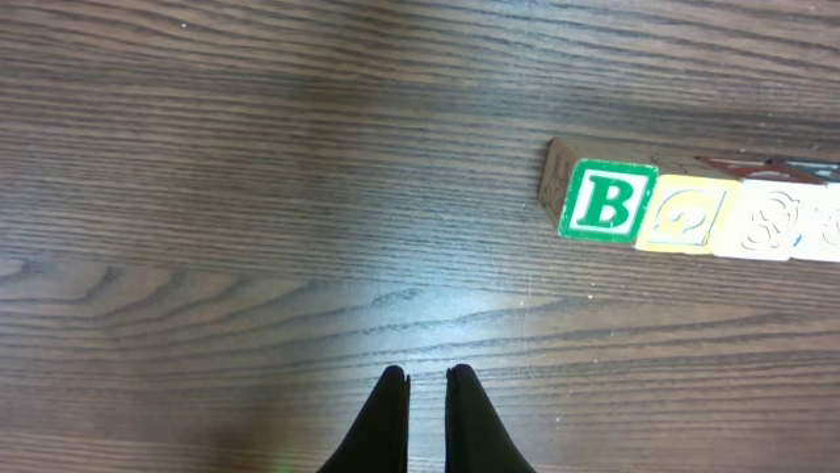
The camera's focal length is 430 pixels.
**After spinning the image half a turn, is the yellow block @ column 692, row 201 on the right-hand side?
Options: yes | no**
no

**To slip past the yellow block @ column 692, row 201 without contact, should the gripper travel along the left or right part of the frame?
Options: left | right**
left

